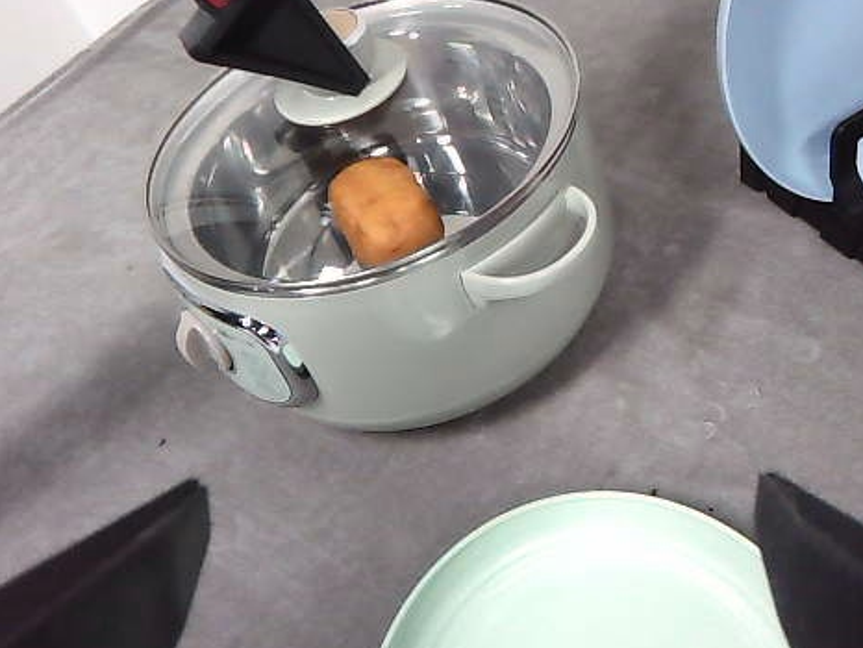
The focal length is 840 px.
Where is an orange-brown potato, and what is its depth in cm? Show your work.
Position in the image: (386, 213)
Edges: (341, 228), (420, 189)
Apparent span = sqrt((420 - 341)^2 + (228 - 189)^2) = 88 px
Real span: about 5.2 cm
Depth = focal length * real span / apparent span = 840 * 5.2 / 88 = 49.6 cm
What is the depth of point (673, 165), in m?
0.57
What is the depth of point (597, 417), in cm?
45.7
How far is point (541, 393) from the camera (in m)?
0.48
